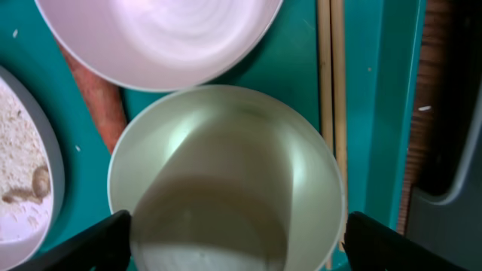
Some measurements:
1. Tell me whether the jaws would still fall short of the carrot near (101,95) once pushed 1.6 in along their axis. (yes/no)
Yes
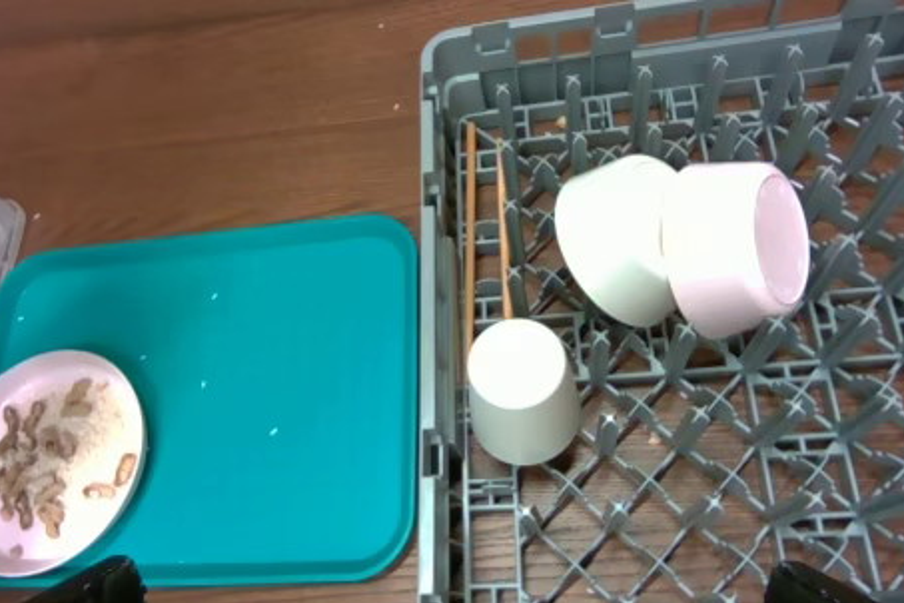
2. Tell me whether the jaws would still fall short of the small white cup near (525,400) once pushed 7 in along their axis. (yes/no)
Yes
